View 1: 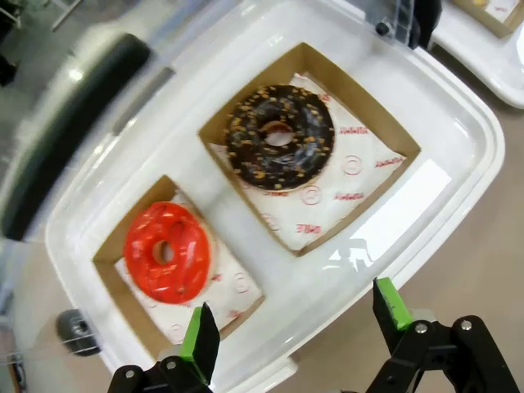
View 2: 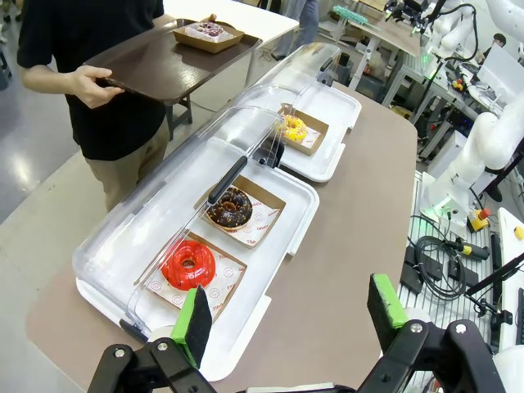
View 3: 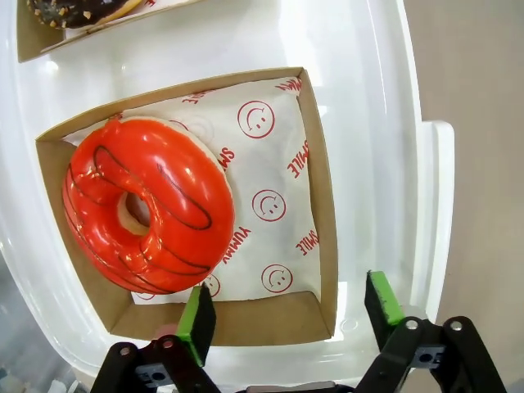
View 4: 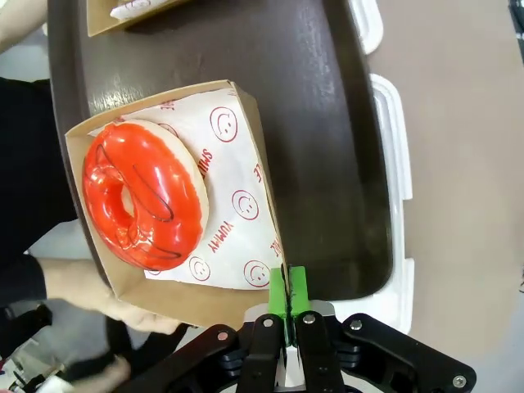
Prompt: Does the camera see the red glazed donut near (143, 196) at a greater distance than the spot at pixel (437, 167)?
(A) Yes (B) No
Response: (B) No

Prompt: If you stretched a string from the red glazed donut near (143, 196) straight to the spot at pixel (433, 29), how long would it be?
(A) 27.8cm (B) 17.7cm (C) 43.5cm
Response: (C) 43.5cm

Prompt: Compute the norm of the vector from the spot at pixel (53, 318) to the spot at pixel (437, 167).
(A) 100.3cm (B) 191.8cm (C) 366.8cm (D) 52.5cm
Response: (C) 366.8cm

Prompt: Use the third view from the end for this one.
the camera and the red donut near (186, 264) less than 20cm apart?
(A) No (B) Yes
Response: (A) No

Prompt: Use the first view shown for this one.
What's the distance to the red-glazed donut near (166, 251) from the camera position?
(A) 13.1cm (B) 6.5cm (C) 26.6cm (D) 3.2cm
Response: (C) 26.6cm

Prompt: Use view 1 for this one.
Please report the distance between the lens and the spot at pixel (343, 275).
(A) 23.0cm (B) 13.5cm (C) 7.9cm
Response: (A) 23.0cm

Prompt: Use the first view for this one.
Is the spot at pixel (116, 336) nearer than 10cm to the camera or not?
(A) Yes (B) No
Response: (B) No

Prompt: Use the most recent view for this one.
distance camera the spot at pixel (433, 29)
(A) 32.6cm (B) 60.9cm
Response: (A) 32.6cm

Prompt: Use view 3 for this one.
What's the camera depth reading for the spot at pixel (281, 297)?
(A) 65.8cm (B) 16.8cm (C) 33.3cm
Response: (B) 16.8cm

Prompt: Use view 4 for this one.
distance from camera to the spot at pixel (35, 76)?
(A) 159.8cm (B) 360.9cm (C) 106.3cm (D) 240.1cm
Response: (A) 159.8cm

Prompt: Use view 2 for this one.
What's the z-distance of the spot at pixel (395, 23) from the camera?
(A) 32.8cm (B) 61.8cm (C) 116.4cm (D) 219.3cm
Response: (D) 219.3cm

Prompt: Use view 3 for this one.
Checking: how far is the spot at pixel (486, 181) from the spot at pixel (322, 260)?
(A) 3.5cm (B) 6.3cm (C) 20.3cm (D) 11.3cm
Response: (D) 11.3cm

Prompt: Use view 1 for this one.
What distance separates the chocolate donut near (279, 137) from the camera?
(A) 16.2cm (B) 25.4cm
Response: (B) 25.4cm

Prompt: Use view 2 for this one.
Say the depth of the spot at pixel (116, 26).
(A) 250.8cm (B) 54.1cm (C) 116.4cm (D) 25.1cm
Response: (B) 54.1cm

